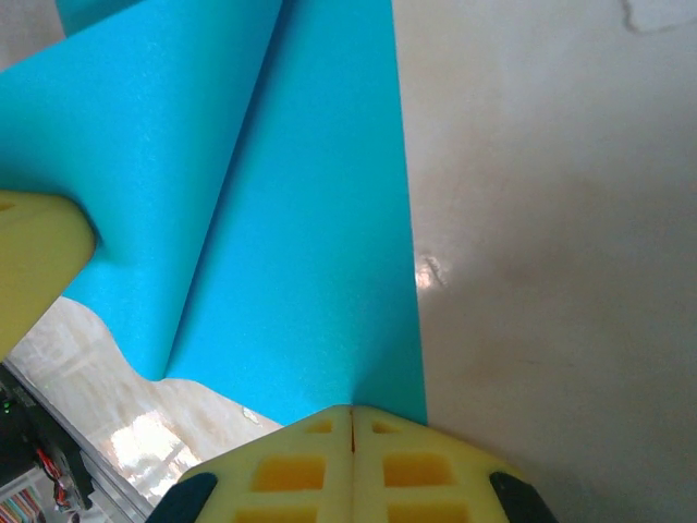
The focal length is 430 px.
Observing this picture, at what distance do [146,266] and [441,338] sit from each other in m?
0.07

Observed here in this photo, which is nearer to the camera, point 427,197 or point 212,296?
point 427,197

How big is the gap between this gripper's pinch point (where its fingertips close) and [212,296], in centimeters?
4.8

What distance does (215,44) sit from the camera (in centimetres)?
6.4

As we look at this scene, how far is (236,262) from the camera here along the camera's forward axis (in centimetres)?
9.8

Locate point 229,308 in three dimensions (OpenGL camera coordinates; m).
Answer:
(-0.030, -0.011, -0.108)

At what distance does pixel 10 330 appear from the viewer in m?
0.09

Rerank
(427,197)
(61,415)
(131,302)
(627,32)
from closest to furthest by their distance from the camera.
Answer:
(627,32)
(427,197)
(131,302)
(61,415)

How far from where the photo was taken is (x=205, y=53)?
0.07 meters

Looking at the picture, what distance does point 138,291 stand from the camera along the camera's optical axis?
105 millimetres

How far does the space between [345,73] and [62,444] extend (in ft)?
1.26

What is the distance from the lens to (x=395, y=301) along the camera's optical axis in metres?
0.07

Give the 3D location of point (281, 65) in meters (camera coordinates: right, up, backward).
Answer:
(-0.011, 0.033, -0.071)

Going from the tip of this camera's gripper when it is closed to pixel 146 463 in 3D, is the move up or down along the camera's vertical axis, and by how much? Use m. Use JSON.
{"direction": "down", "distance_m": 0.064}

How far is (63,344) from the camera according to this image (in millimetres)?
239

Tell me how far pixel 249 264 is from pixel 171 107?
37 mm

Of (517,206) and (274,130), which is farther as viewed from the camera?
(274,130)

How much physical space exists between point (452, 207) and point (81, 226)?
0.08 m

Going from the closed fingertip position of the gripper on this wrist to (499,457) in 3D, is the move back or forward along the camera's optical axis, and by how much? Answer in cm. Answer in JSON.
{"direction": "back", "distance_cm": 2.1}

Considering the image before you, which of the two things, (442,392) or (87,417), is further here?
(87,417)

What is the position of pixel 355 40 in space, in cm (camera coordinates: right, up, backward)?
(0.1, 3.3, -6.2)

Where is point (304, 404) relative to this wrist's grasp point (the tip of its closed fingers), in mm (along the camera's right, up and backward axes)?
(-11, 2, -10)

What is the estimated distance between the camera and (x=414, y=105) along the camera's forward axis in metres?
0.06

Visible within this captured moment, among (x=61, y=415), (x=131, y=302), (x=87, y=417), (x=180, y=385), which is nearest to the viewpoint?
(x=131, y=302)

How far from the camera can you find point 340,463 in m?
0.07

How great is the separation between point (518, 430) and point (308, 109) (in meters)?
0.06

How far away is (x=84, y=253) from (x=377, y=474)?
0.08 m
